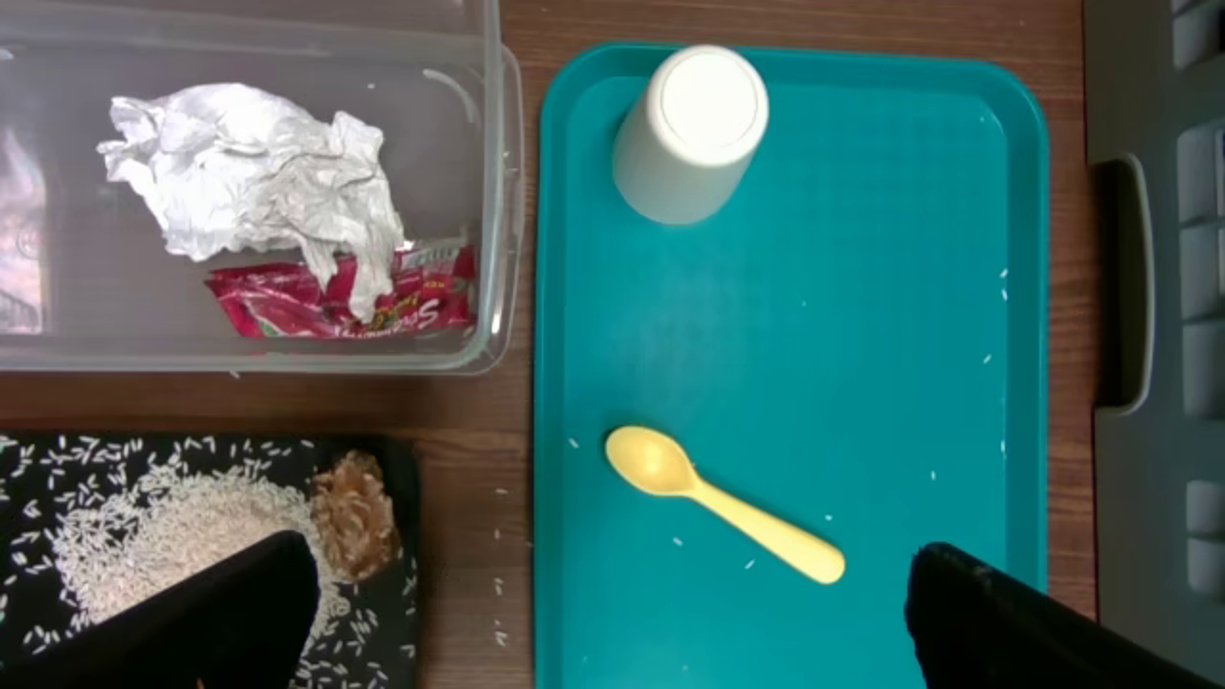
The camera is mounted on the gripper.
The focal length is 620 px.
Question: Measure the width of the white cup from the image. In centimetres, please. Don't use digits.
Answer: six centimetres

Question: Compute the real length of the white cup. In centimetres, please. Don't use digits.
Answer: ten centimetres

Question: Would you say the yellow spoon or the white cup is farther from the camera?
Answer: the yellow spoon

